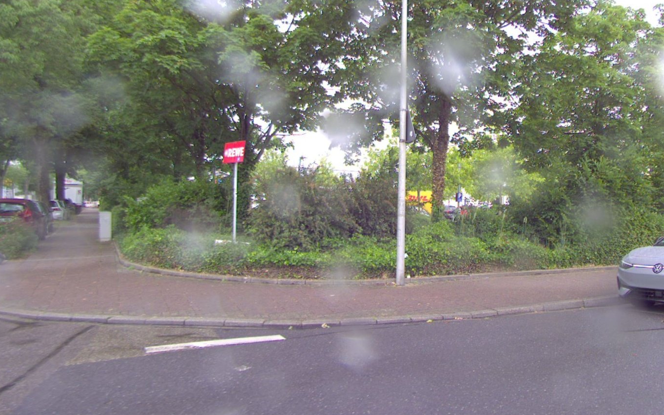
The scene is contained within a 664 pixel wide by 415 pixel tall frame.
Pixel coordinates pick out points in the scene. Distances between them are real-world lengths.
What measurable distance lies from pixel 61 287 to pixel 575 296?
28.0ft

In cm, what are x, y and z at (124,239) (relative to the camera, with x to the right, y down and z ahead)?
(-464, 69, 1140)

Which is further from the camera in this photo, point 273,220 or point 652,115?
point 652,115

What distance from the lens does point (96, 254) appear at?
38.2ft

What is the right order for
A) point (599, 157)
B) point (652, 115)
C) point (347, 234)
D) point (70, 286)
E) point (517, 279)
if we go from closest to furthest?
point (70, 286)
point (517, 279)
point (347, 234)
point (599, 157)
point (652, 115)

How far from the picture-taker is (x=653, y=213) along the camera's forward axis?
13.0 m

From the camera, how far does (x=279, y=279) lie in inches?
349

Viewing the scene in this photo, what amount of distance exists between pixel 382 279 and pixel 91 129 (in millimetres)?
35058

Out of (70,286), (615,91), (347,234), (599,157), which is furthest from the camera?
(615,91)

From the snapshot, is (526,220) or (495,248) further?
(526,220)

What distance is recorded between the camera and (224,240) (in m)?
9.48

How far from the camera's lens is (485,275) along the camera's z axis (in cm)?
961

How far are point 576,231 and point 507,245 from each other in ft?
7.33

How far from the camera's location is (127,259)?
10541mm

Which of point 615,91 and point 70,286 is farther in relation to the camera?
point 615,91

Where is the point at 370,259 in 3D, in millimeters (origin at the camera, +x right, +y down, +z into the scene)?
(751, 953, 9130)

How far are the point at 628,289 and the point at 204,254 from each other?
7.60m

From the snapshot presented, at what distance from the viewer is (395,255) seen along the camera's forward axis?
894 centimetres

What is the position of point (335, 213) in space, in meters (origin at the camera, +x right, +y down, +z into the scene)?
(0.10, 0.14, 10.61)

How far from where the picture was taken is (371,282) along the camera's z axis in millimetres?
8848

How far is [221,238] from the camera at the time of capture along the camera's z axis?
9516 mm

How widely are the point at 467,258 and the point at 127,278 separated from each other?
655 cm

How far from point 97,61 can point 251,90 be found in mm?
3653
